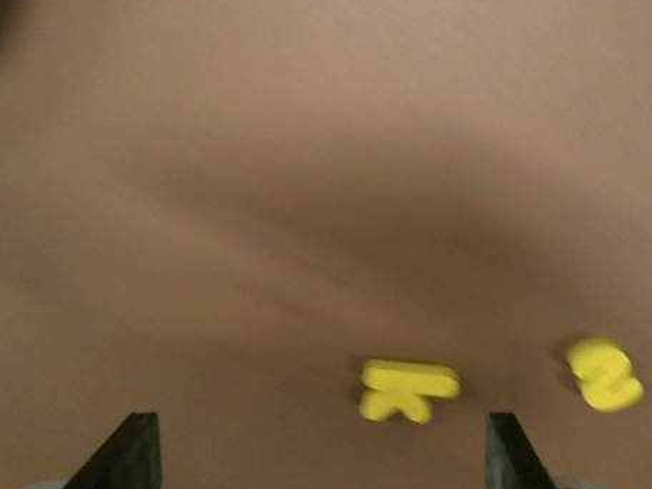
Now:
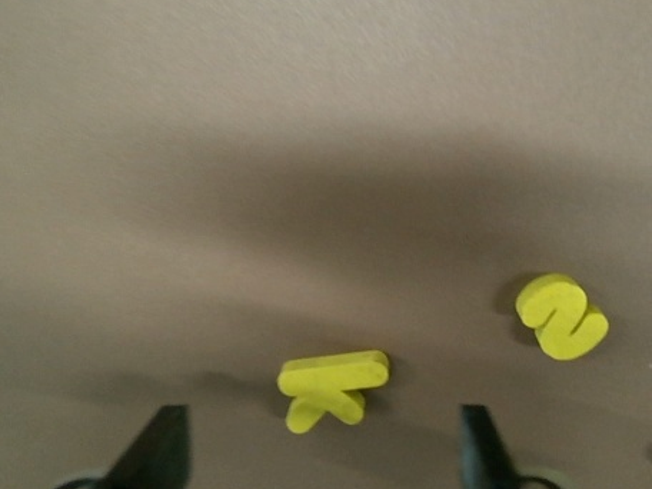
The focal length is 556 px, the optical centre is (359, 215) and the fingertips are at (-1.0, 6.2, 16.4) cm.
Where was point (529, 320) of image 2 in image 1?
[580, 373]
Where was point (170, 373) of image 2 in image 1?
[264, 350]
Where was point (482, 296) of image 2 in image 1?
[541, 344]
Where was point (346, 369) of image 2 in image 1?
[422, 377]
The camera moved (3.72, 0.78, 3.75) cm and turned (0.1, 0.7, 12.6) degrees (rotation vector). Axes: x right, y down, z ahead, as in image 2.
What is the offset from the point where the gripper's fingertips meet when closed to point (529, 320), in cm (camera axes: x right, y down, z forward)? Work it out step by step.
In image 1: (580, 373)
Lens distortion: small
Corrected for the turn = (580, 373) rotated by (-0.1, -0.7, -12.6) degrees = (601, 322)
Parallax in x = 601 - 529 = 72 px
Pixels from centre = 601 - 359 = 242 px
Depth = (focal length * move right - pixels from centre * move ahead) / parallax = (556 * 3.72 - 242 * 3.75) / 72 = (2068.32 - 907.5) / 72 = 1160.82 / 72 = 16.1 cm
Right of the camera = (x - centre x) * depth / focal length = (529 - 359) * 16.1 / 556 = 4.9 cm
Down from the camera = (y - centre y) * depth / focal length = (320 - 215) * 16.1 / 556 = 3.0 cm
Offset = (right, down, depth) - fingertips = (4.9, 3.0, 16.1) - (-1.0, 6.2, 16.4) = (5.9, -3.2, -0.3) cm
Between the fingers? no
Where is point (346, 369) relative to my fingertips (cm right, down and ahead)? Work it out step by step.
In image 1: (422, 377)
Lens distortion: small
Corrected for the turn = (422, 377) rotated by (-0.1, -0.7, -12.6) degrees = (449, 361)
Parallax in x = 449 - 346 = 103 px
Pixels from centre = 449 - 359 = 90 px
Depth = (focal length * move right - pixels from centre * move ahead) / parallax = (556 * 3.72 - 90 * 3.75) / 103 = (2068.32 - 337.5) / 103 = 1730.82 / 103 = 16.8 cm
Right of the camera = (x - centre x) * depth / focal length = (346 - 359) * 16.8 / 556 = -0.4 cm
Down from the camera = (y - centre y) * depth / focal length = (369 - 215) * 16.8 / 556 = 4.7 cm
Offset = (right, down, depth) - fingertips = (-0.4, 4.7, 16.8) - (-1.0, 6.2, 16.4) = (0.6, -1.5, 0.4) cm
Between the fingers? maybe
